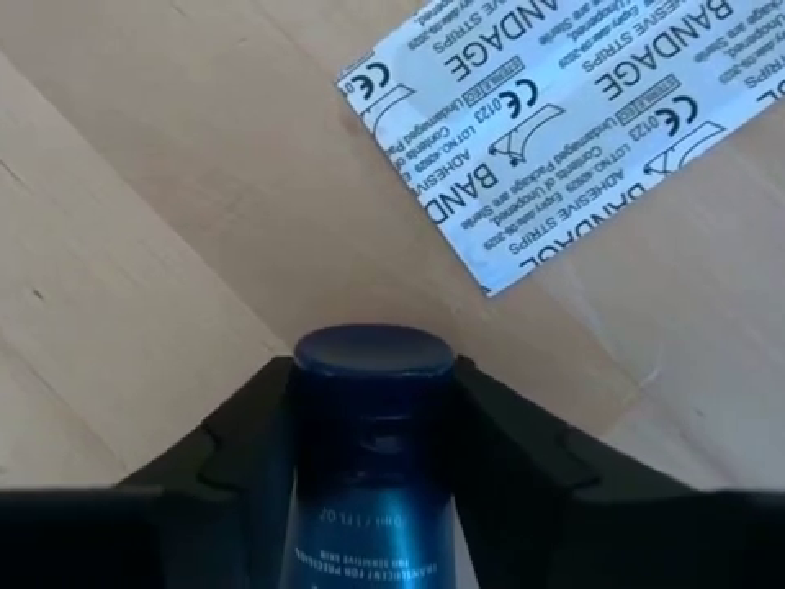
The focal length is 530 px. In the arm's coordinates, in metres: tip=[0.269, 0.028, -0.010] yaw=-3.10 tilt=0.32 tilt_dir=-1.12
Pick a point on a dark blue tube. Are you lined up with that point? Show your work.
Dark blue tube: at (368, 530)
Going straight down, the gripper lands at: (372, 382)
Offset right in the image ≈ 0.000 m
Offset up in the image ≈ -0.018 m
Image right, in the arm's axes = (cos(yaw), sin(yaw)) = (cos(-3.10), sin(-3.10)) = (-0.999, -0.042)
Image up, in the arm's axes = (-sin(yaw), cos(yaw)) = (0.042, -0.999)
Move = offset right × image right + offset up × image up = 0.000 × (-0.999, -0.042) + (-0.018) × (0.042, -0.999) = (-0.001, 0.018) m
New position = tip + move = (0.269, 0.028) + (-0.001, 0.018) = (0.268, 0.046) m
Length of the move = √((-0.001)² + 0.018²) = 0.018 m
Lined up (within 0.02 m)? 0.018 < 0.02, so yes
